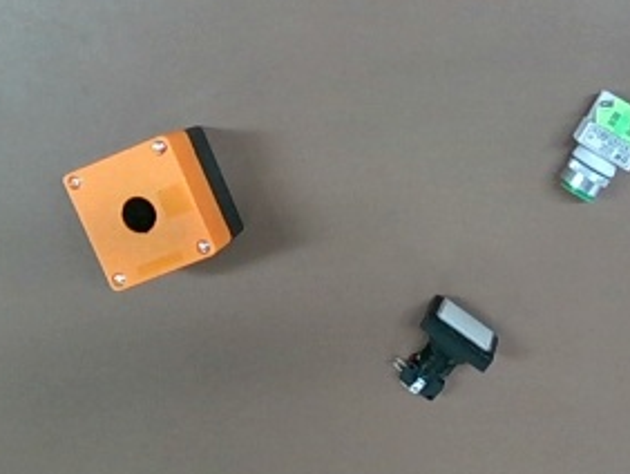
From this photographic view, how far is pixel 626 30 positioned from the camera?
0.505 m

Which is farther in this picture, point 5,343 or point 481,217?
point 5,343

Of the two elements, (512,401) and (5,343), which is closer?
(512,401)

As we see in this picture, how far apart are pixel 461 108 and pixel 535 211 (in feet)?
0.265

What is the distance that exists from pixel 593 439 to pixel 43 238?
15.48 inches

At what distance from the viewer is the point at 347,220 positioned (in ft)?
1.856

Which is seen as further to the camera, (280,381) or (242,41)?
(280,381)

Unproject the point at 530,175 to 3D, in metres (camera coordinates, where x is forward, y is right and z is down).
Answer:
(0.537, 0.137, -0.039)

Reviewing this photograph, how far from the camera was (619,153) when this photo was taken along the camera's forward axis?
1.630 feet

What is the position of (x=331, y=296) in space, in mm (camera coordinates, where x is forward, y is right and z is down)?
(580, 12, 38)

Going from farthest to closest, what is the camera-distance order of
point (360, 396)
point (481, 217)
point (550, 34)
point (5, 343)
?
1. point (5, 343)
2. point (360, 396)
3. point (481, 217)
4. point (550, 34)

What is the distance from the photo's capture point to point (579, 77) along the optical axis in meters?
0.517

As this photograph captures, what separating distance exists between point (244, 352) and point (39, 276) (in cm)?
15.0

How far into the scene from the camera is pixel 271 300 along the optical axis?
1.931 ft

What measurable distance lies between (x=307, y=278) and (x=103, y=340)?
5.94 inches

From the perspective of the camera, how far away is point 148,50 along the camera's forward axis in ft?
1.855

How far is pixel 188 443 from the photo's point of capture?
624 millimetres

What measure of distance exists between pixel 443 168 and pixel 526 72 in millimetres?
80

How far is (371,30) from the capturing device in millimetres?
535

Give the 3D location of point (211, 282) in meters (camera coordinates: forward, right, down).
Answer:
(0.594, -0.068, 0.030)

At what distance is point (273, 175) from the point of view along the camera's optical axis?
568mm

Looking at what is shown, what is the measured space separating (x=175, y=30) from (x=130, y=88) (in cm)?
4.9

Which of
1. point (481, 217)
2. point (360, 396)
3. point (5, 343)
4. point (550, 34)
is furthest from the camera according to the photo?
point (5, 343)
